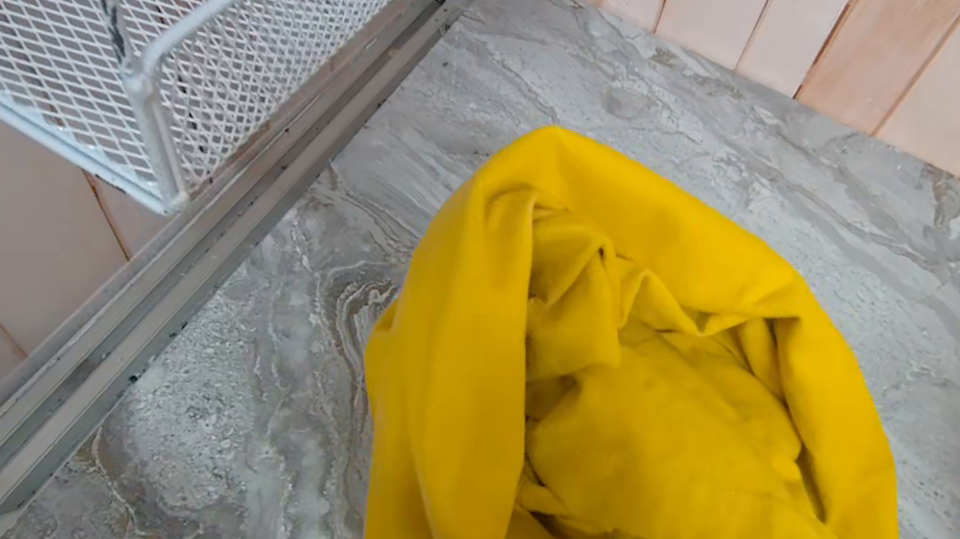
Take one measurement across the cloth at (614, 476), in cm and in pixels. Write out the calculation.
Physical size ≈ 19.3 cm
Opposite edges: (366, 525), (880, 425)
Size in the image = √((880 − 366)² + (525 − 425)²) = 524 px
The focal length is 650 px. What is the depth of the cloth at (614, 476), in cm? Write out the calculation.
Depth = focal length × physical size / size in the image = 650 × 19.3 / 524 = 23.9 cm
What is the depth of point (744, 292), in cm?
23.3
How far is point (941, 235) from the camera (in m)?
0.43
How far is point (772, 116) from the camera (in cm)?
45.4
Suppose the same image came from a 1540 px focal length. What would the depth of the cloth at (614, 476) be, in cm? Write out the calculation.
Depth = focal length × physical size / size in the image = 1540 × 19.3 / 524 = 56.7 cm
